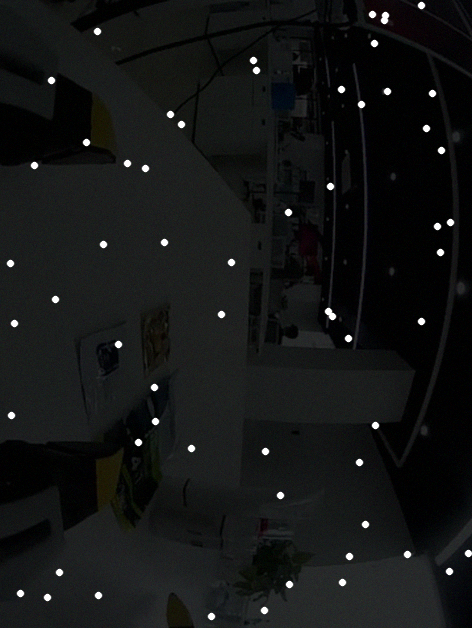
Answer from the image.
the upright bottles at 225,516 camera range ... 248 mm
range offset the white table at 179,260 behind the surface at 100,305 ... 146 mm
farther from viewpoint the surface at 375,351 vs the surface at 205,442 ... The surface at 375,351
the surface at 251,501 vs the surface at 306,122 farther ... The surface at 306,122
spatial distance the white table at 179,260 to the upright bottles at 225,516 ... 302 mm
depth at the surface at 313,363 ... 2851 mm
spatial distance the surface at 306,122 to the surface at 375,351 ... 4459 mm
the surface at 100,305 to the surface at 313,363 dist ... 2880 mm
